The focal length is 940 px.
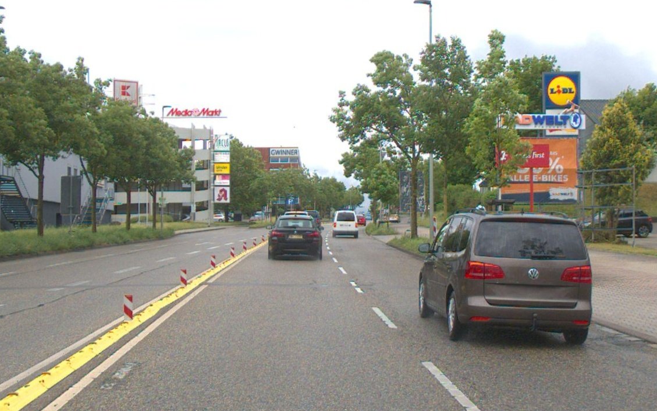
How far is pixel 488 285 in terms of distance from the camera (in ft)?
35.9

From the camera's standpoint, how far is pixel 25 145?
4288cm

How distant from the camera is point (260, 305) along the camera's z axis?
15.6 metres

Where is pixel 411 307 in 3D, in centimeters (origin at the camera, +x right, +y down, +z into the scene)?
(137, 161, 1549)

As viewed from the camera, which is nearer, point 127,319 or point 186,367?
point 186,367

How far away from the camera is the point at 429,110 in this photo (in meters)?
35.1

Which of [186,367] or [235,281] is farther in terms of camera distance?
[235,281]

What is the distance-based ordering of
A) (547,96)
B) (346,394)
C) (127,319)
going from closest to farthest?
(346,394), (127,319), (547,96)

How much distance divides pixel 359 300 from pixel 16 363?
8154 mm

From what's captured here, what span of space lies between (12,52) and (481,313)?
31908 millimetres

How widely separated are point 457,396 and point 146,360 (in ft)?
11.5

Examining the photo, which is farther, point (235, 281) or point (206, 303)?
point (235, 281)

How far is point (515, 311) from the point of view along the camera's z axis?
1078cm

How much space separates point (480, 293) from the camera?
11.0 metres

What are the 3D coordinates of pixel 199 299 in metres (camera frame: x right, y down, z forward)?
(-2.27, 1.58, 16.48)

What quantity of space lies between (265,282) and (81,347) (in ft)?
31.7

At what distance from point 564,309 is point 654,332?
2.49m

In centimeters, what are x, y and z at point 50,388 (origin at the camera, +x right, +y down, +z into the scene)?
(-237, 148, 795)

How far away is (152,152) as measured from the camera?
209 feet

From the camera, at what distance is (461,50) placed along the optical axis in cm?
3517

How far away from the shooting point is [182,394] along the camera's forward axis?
7.92 m

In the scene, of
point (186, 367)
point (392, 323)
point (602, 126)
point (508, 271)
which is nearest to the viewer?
point (186, 367)

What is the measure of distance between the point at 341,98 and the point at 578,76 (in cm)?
3389
